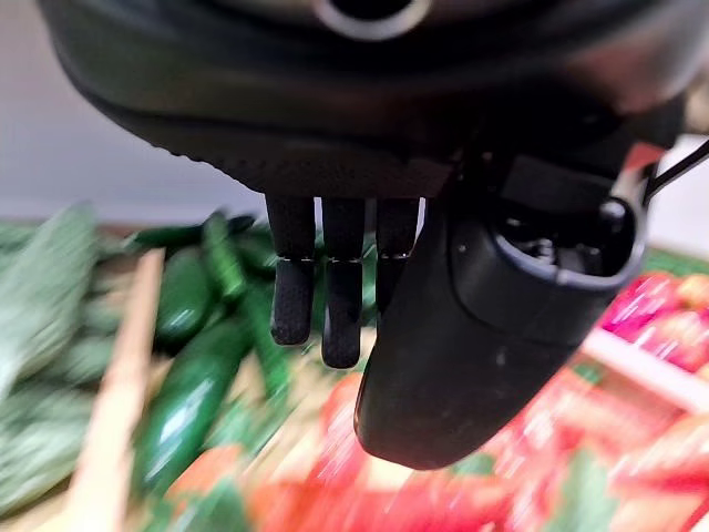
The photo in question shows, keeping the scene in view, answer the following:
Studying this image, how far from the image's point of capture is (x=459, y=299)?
0.051 metres

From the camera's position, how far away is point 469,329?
5.2 centimetres

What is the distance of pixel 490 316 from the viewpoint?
0.050 meters

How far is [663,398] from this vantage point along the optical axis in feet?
0.765

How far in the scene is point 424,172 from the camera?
0.065 m

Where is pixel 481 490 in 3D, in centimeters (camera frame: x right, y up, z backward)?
(5.2, -10.0, -15.9)

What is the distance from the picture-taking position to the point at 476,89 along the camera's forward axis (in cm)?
4.5

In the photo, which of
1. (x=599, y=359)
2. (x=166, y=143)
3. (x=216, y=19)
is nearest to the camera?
(x=216, y=19)

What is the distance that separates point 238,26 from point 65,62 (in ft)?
0.096

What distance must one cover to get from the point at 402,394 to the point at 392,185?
44 mm

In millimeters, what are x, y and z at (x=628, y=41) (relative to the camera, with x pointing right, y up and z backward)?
(29, 26, -37)

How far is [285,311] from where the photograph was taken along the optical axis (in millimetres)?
134

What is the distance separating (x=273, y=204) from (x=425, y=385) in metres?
0.087

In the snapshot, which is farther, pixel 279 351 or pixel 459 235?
pixel 279 351

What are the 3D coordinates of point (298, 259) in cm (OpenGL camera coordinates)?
(-2.9, 0.7, -13.5)

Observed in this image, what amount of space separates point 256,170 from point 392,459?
3.01 inches

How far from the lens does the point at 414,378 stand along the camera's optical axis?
2.48 inches

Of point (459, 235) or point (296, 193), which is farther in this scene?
point (296, 193)

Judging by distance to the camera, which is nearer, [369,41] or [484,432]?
[369,41]

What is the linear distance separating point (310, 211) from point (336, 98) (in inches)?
3.10

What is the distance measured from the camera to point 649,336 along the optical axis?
321 millimetres

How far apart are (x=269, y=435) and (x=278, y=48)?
0.651 feet

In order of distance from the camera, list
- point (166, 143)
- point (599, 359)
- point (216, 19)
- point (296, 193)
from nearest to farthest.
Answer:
point (216, 19), point (166, 143), point (296, 193), point (599, 359)
